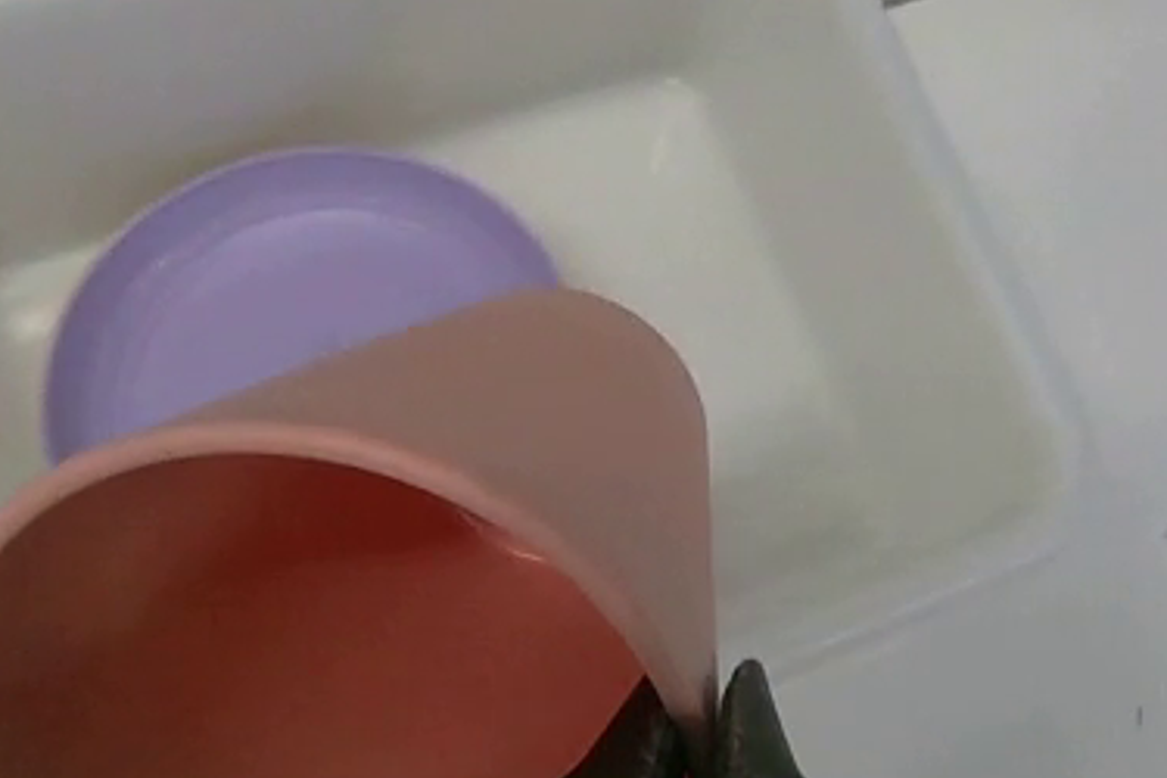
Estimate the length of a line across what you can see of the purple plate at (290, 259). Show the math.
Actual span ≈ 17.0 cm
Edge pixels: (54, 344), (482, 193)
Apparent span = √((482 - 54)² + (344 - 193)²) = 454 px
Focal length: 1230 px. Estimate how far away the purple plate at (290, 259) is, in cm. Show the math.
Distance from the camera = focal length × actual span / apparent span = 1230 × 17.0 / 454 = 46.1 cm
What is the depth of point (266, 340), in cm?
47.8
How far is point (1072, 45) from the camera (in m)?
0.606
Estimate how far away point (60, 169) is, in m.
0.451
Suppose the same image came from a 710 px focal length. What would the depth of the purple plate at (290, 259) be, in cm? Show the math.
Distance from the camera = focal length × actual span / apparent span = 710 × 17.0 / 454 = 26.6 cm
